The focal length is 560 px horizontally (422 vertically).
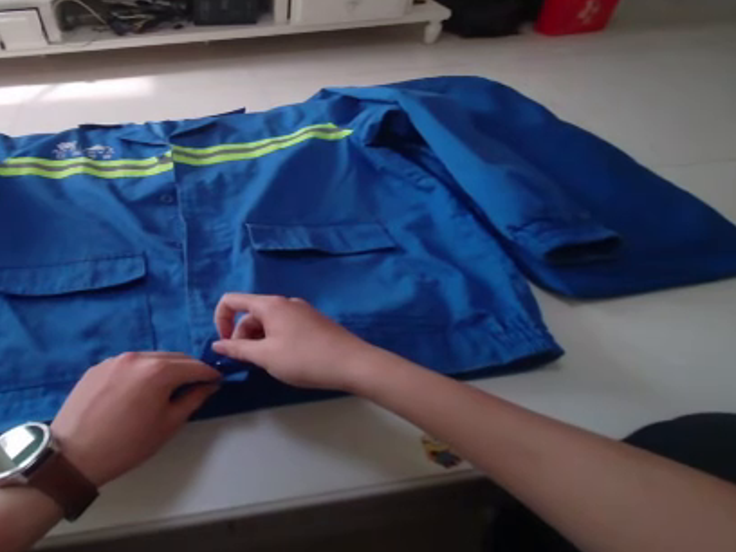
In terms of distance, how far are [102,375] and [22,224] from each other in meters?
0.361

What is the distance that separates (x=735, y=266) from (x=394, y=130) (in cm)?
39.7

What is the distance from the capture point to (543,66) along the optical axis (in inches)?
80.60

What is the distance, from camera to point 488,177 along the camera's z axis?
2.130 ft

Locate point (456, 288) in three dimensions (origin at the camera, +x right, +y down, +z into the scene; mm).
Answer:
(79, 13, 600)

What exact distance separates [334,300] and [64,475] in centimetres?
30.1

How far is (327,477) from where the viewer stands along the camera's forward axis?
1.541 feet

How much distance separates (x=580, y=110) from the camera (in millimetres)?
1816

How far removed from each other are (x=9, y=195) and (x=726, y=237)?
0.814 m

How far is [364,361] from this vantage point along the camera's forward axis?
1.260ft

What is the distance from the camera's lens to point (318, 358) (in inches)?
15.24

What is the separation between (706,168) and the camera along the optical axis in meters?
1.576

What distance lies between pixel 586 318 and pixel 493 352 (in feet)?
0.415

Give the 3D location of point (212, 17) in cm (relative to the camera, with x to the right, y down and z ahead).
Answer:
(-46.6, -108.3, 159.0)

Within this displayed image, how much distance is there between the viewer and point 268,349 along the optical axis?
0.406 meters

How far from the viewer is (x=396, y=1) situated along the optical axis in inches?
69.02

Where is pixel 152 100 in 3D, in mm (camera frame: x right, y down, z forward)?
(-675, -740, 1620)
